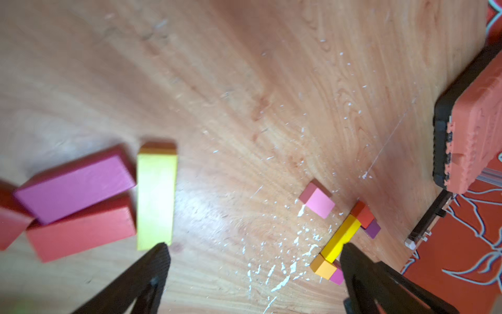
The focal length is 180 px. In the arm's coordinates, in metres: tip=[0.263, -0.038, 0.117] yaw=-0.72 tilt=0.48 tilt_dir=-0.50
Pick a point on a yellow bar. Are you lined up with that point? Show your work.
Yellow bar: pixel (157, 161)
Spot straight below the gripper: (208, 171)
Error right in the image ≈ -0.042 m
Error up in the image ≈ 0.024 m
Image right, in the arm's axes = (cos(yaw), sin(yaw)) = (cos(-0.72), sin(-0.72)) = (0.752, -0.659)
Image up, in the arm's axes = (-sin(yaw), cos(yaw)) = (0.659, 0.752)
Move = error right · image right + error up · image up = -0.042 · (0.752, -0.659) + 0.024 · (0.659, 0.752) = (-0.016, 0.046) m
Goal = tip + move = (0.263, -0.038) + (-0.016, 0.046) = (0.247, 0.008) m
Length of the move = √((-0.016)² + 0.046²) = 0.049 m
Lined up (within 0.02 m)? 0.049 ≥ 0.02, so no
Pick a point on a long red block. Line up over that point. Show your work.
Long red block: pixel (102, 225)
Spot straight below the gripper: (208, 171)
Error right in the image ≈ -0.090 m
Error up in the image ≈ -0.019 m
Image right, in the arm's axes = (cos(yaw), sin(yaw)) = (cos(-0.72), sin(-0.72)) = (0.752, -0.659)
Image up, in the arm's axes = (-sin(yaw), cos(yaw)) = (0.659, 0.752)
Move = error right · image right + error up · image up = -0.090 · (0.752, -0.659) + (-0.019) · (0.659, 0.752) = (-0.080, 0.045) m
Goal = tip + move = (0.263, -0.038) + (-0.080, 0.045) = (0.183, 0.007) m
Length of the move = √((-0.080)² + 0.045²) = 0.092 m
Already lined up (within 0.02 m)? 0.092 ≥ 0.02, so no
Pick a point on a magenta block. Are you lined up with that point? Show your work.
Magenta block: pixel (314, 198)
Spot straight below the gripper: (208, 171)
Error right in the image ≈ 0.138 m
Error up in the image ≈ -0.064 m
Image right, in the arm's axes = (cos(yaw), sin(yaw)) = (cos(-0.72), sin(-0.72)) = (0.752, -0.659)
Image up, in the arm's axes = (-sin(yaw), cos(yaw)) = (0.659, 0.752)
Move = error right · image right + error up · image up = 0.138 · (0.752, -0.659) + (-0.064) · (0.659, 0.752) = (0.062, -0.139) m
Goal = tip + move = (0.263, -0.038) + (0.062, -0.139) = (0.325, -0.177) m
Length of the move = √(0.062² + (-0.139)²) = 0.152 m
Lined up (within 0.02 m)? 0.152 ≥ 0.02, so no
